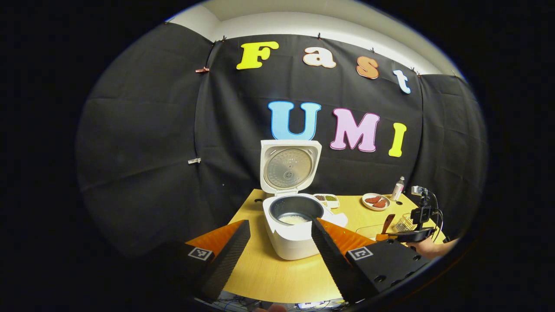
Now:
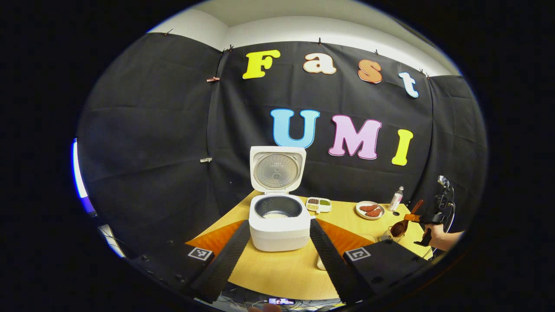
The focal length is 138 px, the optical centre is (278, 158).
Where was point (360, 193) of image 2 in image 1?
[361, 186]
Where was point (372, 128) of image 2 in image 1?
[371, 121]
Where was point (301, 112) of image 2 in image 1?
[302, 105]
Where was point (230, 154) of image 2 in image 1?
[222, 153]
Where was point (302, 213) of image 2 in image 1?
[325, 213]
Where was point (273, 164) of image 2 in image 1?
[287, 160]
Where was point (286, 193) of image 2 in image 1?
[297, 192]
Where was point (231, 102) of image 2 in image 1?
[223, 94]
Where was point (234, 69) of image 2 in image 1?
[227, 59]
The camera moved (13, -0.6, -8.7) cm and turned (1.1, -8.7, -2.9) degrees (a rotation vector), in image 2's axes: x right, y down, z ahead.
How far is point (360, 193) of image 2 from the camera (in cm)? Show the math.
In image 1: (361, 186)
Lens distortion: too large to triangulate
Depth by eye ≈ 85.5 cm
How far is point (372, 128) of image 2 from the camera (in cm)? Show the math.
In image 1: (371, 121)
Lens distortion: too large to triangulate
Depth by eye ≈ 75.7 cm
